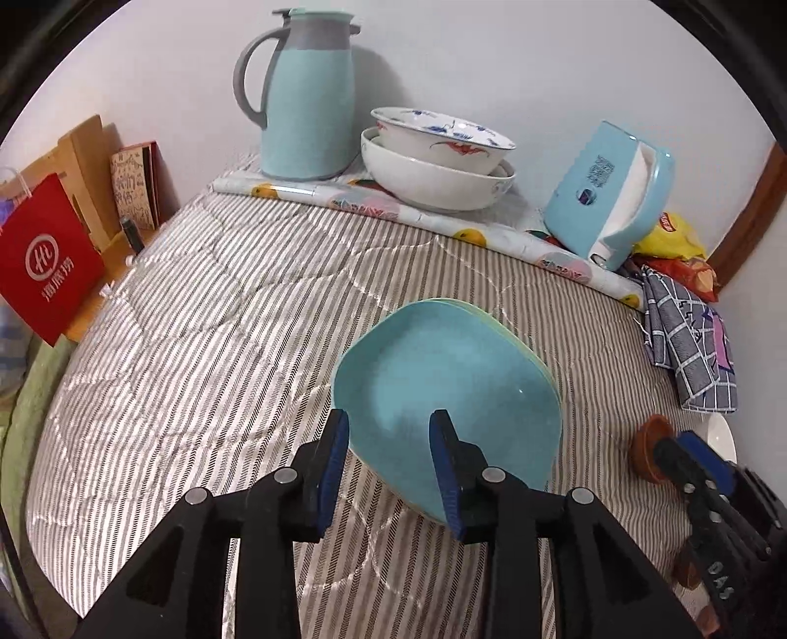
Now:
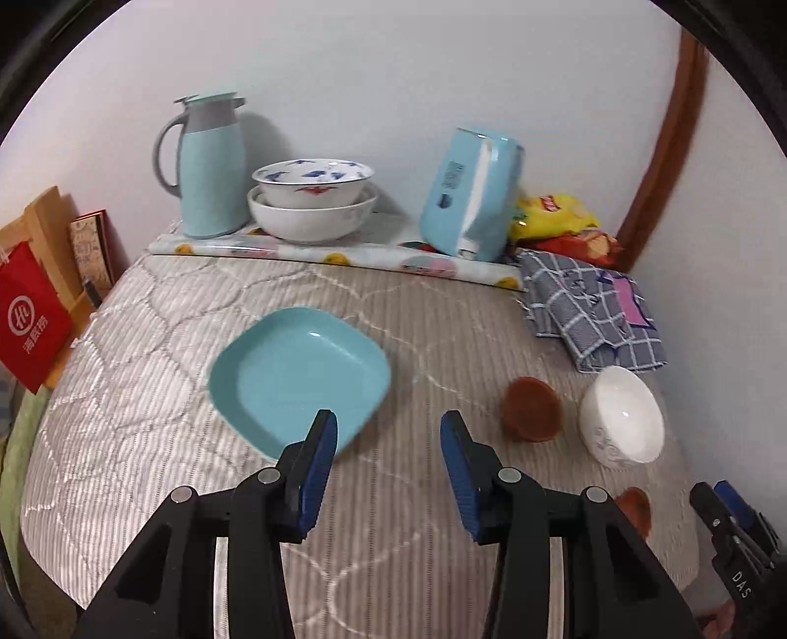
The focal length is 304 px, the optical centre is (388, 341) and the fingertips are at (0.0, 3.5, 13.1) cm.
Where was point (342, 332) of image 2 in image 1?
[502, 339]
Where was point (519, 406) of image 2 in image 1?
[651, 444]
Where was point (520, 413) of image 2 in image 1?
[650, 451]
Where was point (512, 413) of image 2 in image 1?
[646, 453]
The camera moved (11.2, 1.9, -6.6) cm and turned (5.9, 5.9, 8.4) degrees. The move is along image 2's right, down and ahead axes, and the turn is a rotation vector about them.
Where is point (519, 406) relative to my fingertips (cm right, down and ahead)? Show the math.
Same point in image 1: (651, 444)
Lens distortion: too large to triangulate
Depth by eye ~ 28.3 cm
Right of the camera ~ 13.3 cm
Down from the camera ~ 6.5 cm
From the fingertips = (right, down, depth) - fingertips = (13.3, 6.5, 28.3) - (0.0, 3.5, 13.1) = (13.3, 3.0, 15.2) cm
Between the fingers? no
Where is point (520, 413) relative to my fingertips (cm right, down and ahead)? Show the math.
Same point in image 1: (650, 451)
Lens distortion: too large to triangulate
Depth by eye ~ 27.6 cm
Right of the camera ~ 13.1 cm
Down from the camera ~ 7.1 cm
From the fingertips = (right, down, depth) - fingertips = (13.1, 7.1, 27.6) - (0.0, 3.5, 13.1) = (13.1, 3.6, 14.5) cm
Between the fingers? no
